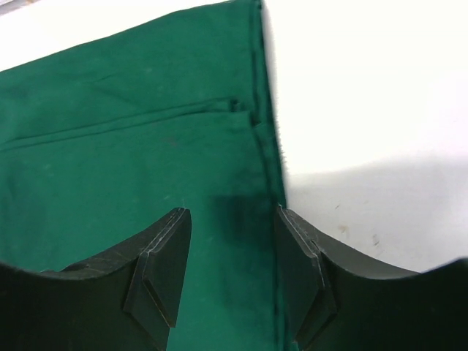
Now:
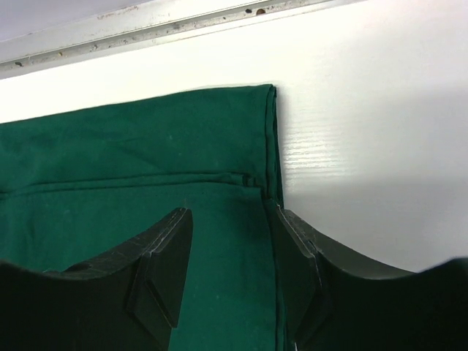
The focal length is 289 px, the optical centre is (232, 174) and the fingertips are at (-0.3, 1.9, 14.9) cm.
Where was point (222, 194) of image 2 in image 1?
[208, 126]
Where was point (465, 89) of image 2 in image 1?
out of view
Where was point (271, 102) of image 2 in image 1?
[255, 10]
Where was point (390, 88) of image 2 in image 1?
out of view
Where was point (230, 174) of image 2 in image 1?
[215, 102]
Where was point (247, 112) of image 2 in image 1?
[230, 26]
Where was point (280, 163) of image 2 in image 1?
[269, 83]
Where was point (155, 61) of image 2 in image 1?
out of view
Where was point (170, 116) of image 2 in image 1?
[147, 46]
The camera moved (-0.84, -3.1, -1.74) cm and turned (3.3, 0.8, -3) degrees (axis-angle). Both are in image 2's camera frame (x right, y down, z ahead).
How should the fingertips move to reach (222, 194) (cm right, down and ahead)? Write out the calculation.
Match in image 1: (208, 126)
Lens distortion: small
With the camera's turn undone = (208, 126) rotated by (-3.3, -0.8, 3) degrees = (206, 142)
Disparity in y = 142 − 194 = -52 px
Pixels from centre = 142 − 174 = -32 px
Depth = (focal length × move down − pixels from centre × move ahead) / disparity = (289 × (-3.1) − (-32) × (-1.74)) / (-52) = (-895.9 − 55.68) / (-52) = -951.58 / (-52) = 18.3 cm
Right of the camera = (x − centre x) × depth / focal length = (222 − 232) × 18.3 / 289 = -0.6 cm
Down from the camera = (y − centre y) × depth / focal length = (194 − 174) × 18.3 / 289 = 1.3 cm
Offset = (right, down, depth) − fingertips = (-0.6, 1.3, 18.3) − (-0.3, 1.9, 14.9) = (-0.3, -0.6, 3.4) cm
Is that point where the fingertips would close? no
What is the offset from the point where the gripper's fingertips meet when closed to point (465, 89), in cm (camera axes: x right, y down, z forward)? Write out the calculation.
Match in image 1: out of view, so can't triangulate
Estimated depth ≈ 13.8 cm
Right of the camera ≈ 11.3 cm
Down from the camera ≈ -4.1 cm
Offset = (right, down, depth) − fingertips = (11.3, -4.1, 13.8) − (-0.3, 1.9, 14.9) = (11.6, -6.0, -1.1) cm
Is that point where the fingertips would close? no
